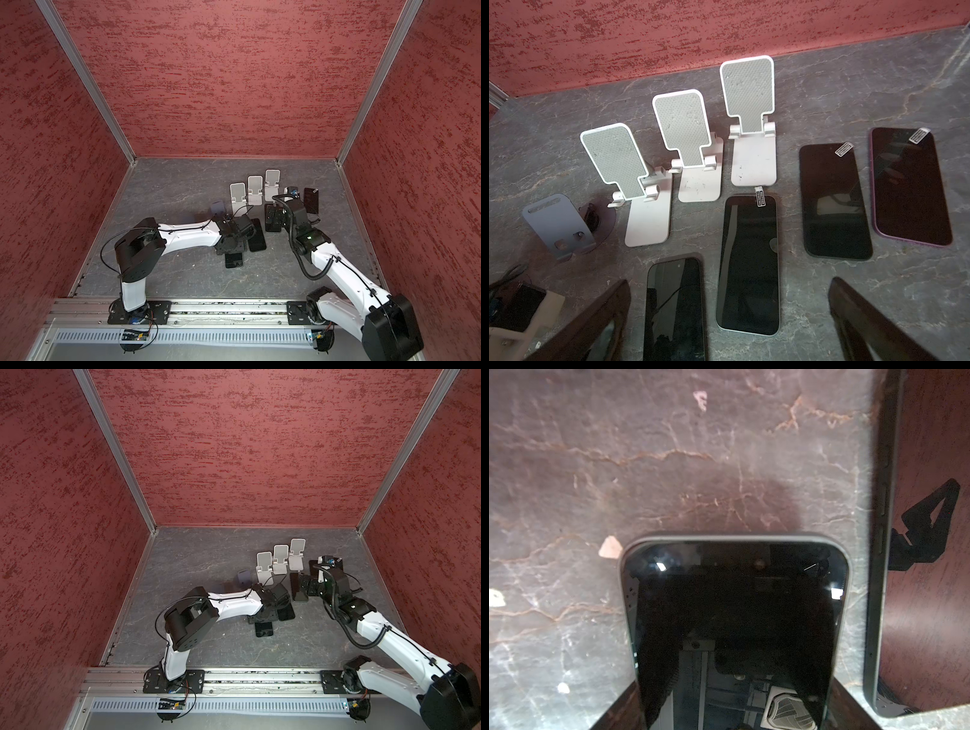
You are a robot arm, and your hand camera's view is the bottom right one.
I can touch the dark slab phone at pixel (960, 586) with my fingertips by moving 10cm right, 4cm up and 2cm forward.
